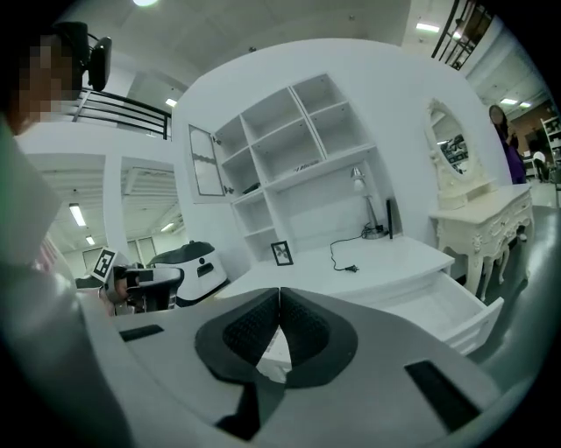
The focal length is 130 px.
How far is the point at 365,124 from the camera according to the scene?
544 millimetres

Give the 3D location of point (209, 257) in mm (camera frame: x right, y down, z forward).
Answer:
(-597, 294, 1025)

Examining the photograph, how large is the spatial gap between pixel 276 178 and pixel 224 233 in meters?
0.752

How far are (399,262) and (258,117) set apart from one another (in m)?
1.261

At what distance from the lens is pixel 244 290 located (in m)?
0.583

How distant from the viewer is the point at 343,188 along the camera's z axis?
855 millimetres

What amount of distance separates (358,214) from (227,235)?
46.09 inches

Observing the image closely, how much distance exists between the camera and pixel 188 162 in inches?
25.30

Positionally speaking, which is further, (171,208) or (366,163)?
(171,208)

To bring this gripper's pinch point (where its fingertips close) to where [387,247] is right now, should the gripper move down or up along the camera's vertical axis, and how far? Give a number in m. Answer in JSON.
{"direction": "down", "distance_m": 0.061}

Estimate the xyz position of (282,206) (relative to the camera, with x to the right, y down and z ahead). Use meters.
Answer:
(0.019, -0.126, 1.015)

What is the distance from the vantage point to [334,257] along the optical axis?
0.651 meters

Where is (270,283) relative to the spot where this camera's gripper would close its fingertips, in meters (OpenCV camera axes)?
(-0.040, 0.237, 0.487)

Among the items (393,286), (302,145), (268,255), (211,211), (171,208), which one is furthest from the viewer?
(171,208)

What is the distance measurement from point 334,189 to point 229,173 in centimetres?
80.1

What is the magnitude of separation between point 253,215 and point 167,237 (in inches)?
243.10

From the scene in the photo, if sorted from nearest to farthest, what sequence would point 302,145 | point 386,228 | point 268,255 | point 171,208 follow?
point 386,228, point 302,145, point 268,255, point 171,208

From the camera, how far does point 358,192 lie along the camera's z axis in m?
0.822

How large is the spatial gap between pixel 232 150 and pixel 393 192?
124.1 centimetres

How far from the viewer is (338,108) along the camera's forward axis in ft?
1.983

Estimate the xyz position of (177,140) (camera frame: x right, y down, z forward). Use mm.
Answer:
(-1549, -1252, 1494)

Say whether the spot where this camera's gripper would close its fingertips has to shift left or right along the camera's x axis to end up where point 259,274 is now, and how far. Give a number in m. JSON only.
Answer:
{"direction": "left", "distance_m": 0.122}

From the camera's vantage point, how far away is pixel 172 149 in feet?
5.158

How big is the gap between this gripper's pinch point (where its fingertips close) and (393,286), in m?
0.423

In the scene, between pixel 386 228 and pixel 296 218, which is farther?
pixel 296 218

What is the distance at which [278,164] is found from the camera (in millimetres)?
981
